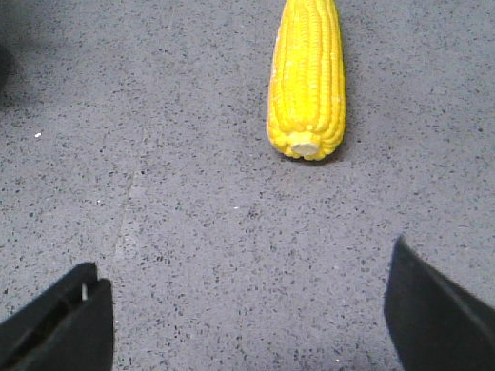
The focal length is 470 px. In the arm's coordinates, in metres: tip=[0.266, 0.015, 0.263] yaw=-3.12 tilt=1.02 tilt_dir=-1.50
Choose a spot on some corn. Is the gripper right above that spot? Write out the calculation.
Corn: at (308, 66)
Going straight down, the gripper lands: below the picture
Offset right in the picture ~ 0.036 m
Offset up in the picture ~ 0.196 m
Picture right, in the arm's axes = (cos(yaw), sin(yaw)) = (cos(-3.12), sin(-3.12)) = (-1.000, -0.022)
Picture up, in the arm's axes = (-sin(yaw), cos(yaw)) = (0.022, -1.000)
Move = offset right * picture right + offset up * picture up = 0.036 * (-1.000, -0.022) + 0.196 * (0.022, -1.000) = (-0.032, -0.197) m
Target = tip + move = (0.266, 0.015) + (-0.032, -0.197) = (0.234, -0.182) m
Length of the move = sqrt((-0.032)**2 + (-0.197)**2) = 0.200 m
Lined up (within 0.02 m)? 0.200 >= 0.02, so no
